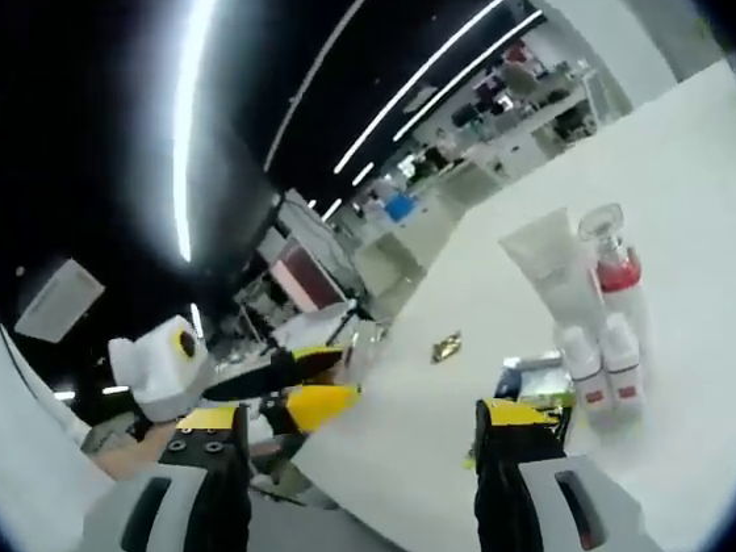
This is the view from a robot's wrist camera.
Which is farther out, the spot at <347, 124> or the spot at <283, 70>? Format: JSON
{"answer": "spot at <347, 124>"}
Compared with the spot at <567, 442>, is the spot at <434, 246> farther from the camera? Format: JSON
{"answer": true}
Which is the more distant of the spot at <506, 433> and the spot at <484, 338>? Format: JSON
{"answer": "spot at <484, 338>"}
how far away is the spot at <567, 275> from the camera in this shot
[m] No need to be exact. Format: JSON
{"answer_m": 0.17}
